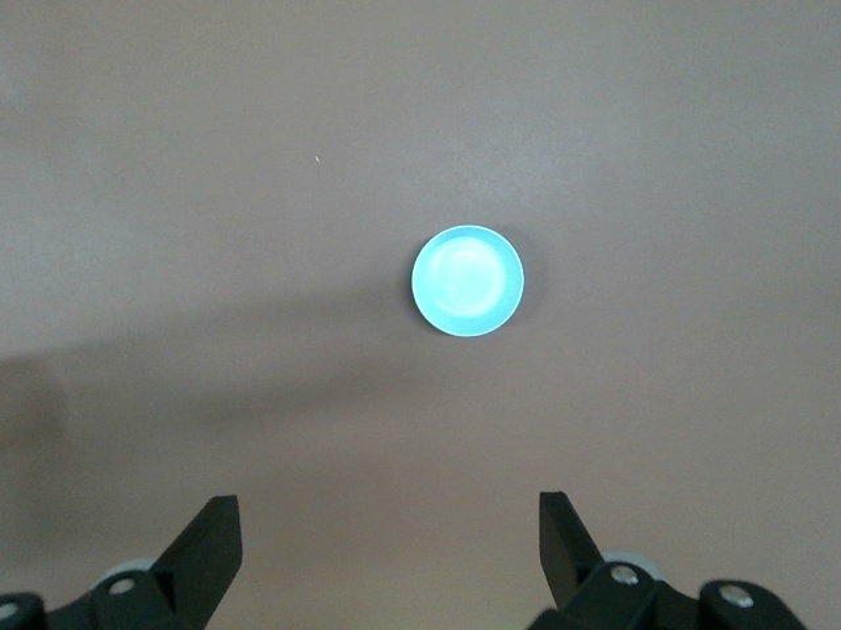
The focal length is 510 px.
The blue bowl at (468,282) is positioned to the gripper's right.
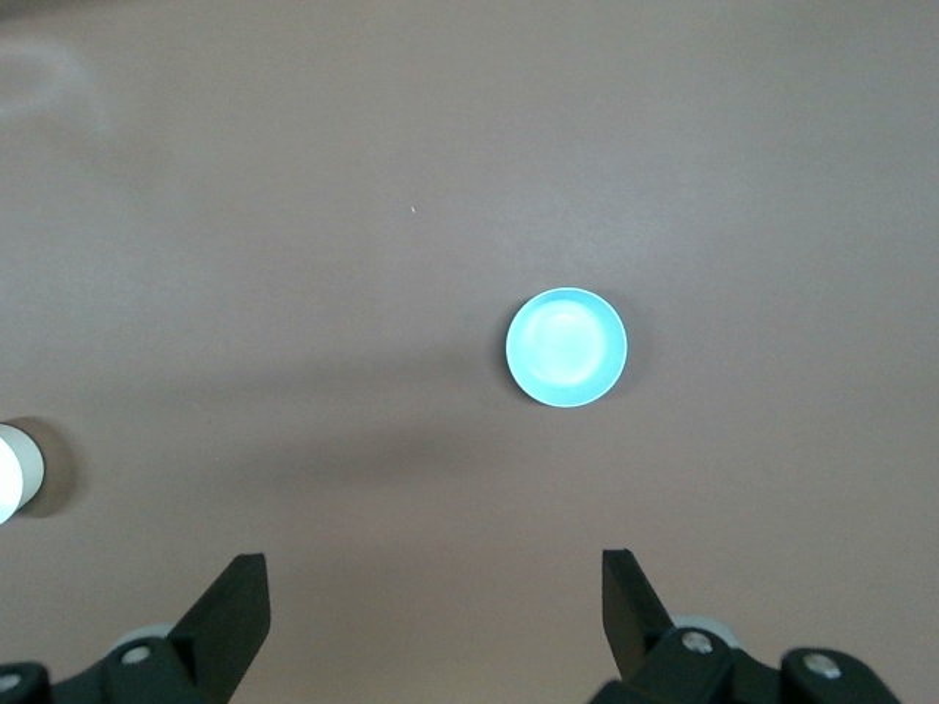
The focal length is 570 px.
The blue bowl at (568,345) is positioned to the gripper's right.
